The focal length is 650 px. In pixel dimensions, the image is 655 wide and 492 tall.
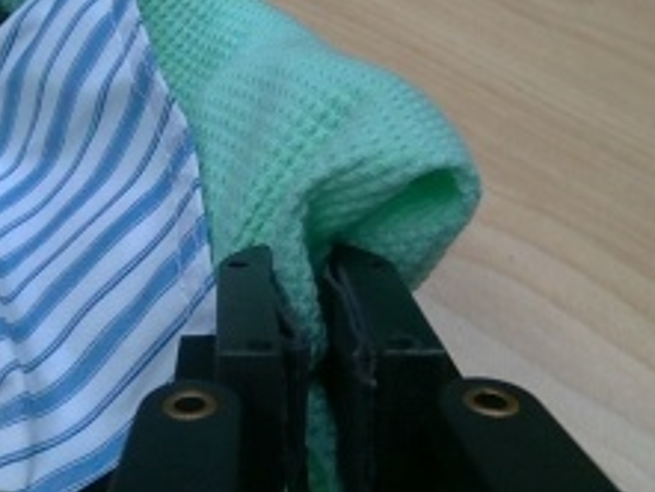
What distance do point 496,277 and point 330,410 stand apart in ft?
0.36

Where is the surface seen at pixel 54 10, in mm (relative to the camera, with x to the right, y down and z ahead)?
(-60, -52, 135)

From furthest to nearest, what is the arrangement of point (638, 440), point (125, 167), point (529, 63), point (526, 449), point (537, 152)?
1. point (529, 63)
2. point (537, 152)
3. point (638, 440)
4. point (125, 167)
5. point (526, 449)

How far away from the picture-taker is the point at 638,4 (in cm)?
25.5

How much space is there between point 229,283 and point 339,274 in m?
0.02

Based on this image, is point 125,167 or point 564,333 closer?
point 125,167

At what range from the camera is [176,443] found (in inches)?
2.37

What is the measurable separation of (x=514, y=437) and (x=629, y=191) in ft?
0.54

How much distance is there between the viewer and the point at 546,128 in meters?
0.22

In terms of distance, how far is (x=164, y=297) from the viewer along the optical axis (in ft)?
0.40

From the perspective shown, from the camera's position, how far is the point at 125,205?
0.14 meters

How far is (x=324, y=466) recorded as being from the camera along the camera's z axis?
0.292 ft

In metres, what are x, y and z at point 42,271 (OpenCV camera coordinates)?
(-0.064, 0.006, 0.139)

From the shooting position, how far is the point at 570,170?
21.1 cm

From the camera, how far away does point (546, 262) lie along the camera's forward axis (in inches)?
7.60

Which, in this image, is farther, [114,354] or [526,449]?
[114,354]

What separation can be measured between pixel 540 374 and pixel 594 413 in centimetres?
1.5

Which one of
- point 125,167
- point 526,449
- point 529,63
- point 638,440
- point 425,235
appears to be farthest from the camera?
point 529,63

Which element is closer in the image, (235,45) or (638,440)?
(235,45)

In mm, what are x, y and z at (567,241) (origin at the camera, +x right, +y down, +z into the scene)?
(69, -1, 197)

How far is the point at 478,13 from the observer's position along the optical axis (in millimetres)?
249

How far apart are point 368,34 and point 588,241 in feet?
0.35

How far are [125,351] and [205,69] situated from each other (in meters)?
0.07
